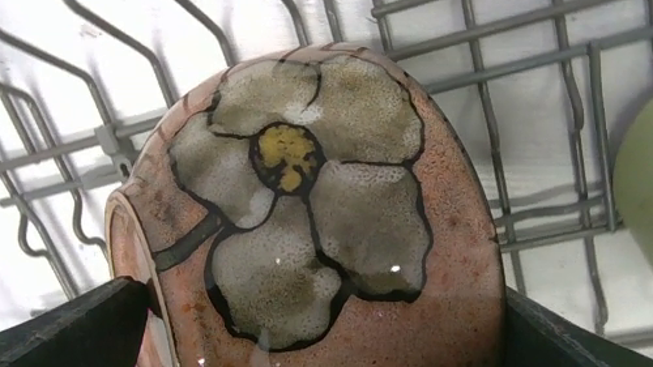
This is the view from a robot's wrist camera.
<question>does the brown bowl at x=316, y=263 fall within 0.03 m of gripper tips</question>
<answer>Nope.</answer>
